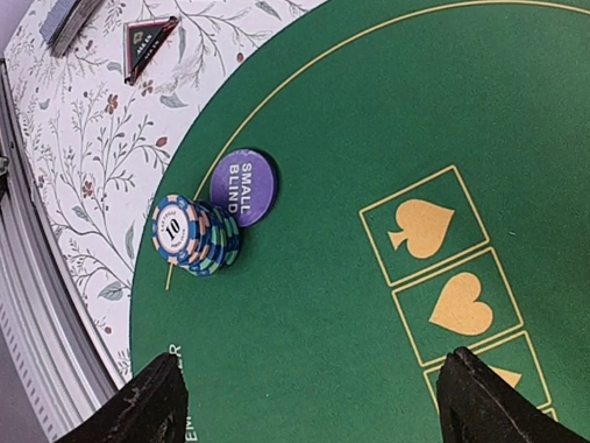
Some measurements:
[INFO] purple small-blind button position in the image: column 246, row 184
